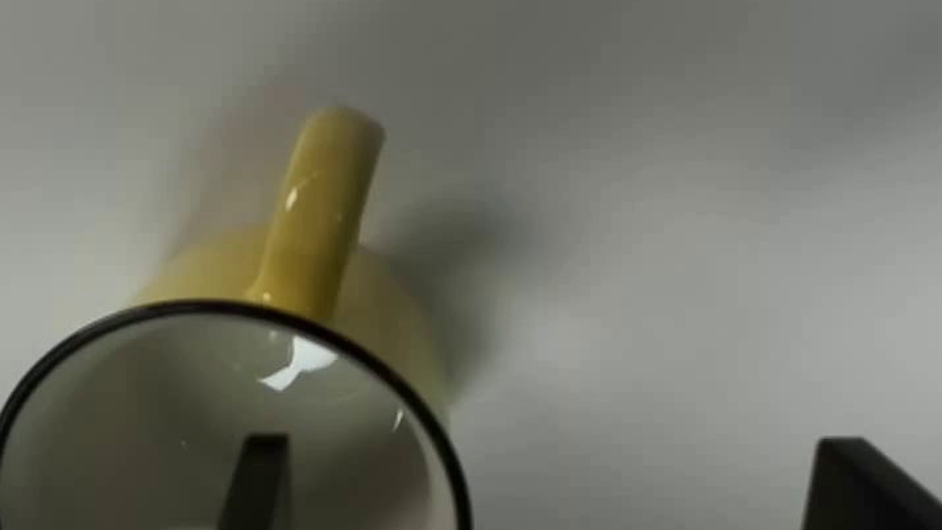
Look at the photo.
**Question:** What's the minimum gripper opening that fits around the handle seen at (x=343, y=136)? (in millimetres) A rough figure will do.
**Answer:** 16

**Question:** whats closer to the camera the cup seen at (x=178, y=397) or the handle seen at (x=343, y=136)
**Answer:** handle

